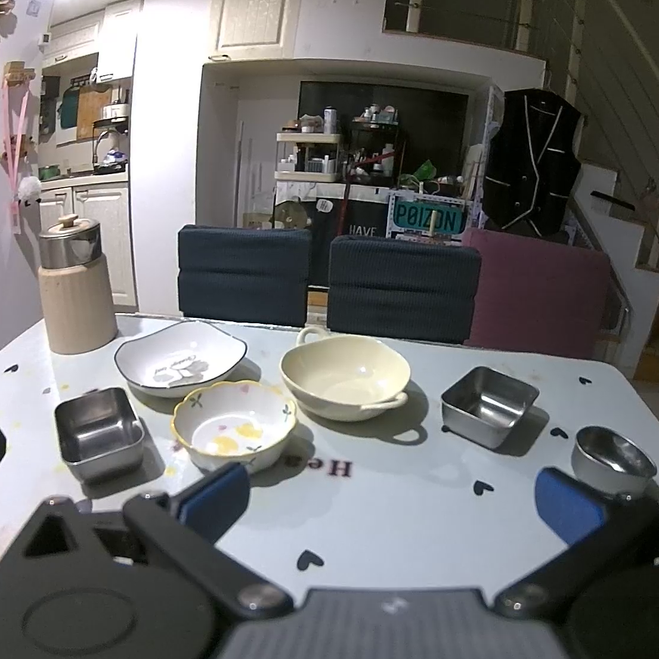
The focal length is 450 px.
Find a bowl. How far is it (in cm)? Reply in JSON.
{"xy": [339, 377], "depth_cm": 67.6}
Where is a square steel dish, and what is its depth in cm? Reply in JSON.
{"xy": [488, 402], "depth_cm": 66.4}
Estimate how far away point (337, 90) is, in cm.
212.3
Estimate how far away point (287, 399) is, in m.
0.546
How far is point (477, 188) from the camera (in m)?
1.987
